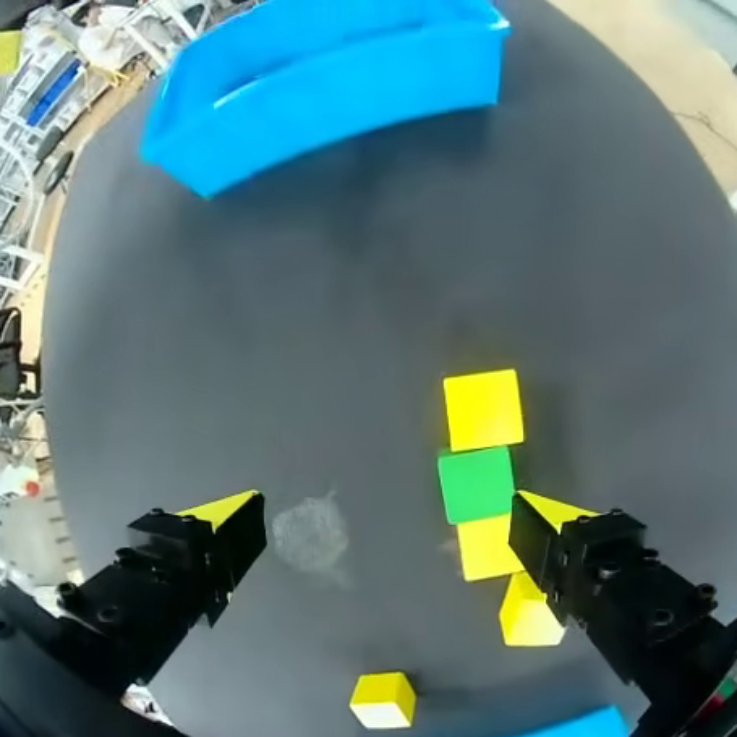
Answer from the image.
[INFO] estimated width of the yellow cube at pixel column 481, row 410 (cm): 2.9
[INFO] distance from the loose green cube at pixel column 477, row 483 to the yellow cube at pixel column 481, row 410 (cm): 2.9
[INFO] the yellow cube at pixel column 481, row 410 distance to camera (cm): 12.9
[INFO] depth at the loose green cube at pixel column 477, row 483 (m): 0.127
